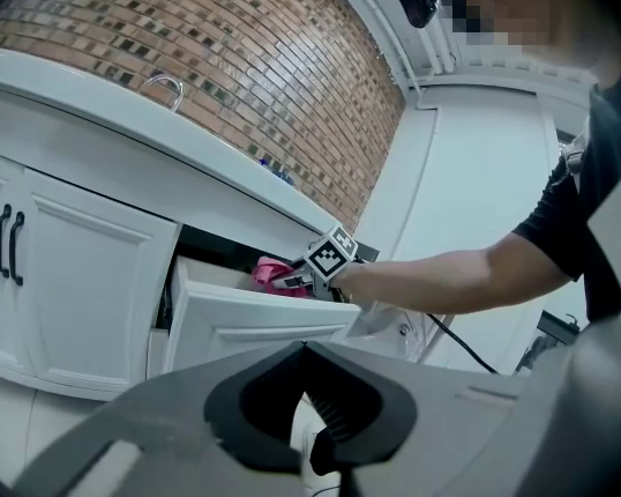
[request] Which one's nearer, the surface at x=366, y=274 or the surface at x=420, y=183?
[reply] surface at x=366, y=274
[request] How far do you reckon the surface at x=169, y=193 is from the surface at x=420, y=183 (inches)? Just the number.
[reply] 57.9
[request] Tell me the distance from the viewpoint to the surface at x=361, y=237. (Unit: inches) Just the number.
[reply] 52.9
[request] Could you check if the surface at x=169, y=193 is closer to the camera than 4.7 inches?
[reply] no
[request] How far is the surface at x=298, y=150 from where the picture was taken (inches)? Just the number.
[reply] 33.3
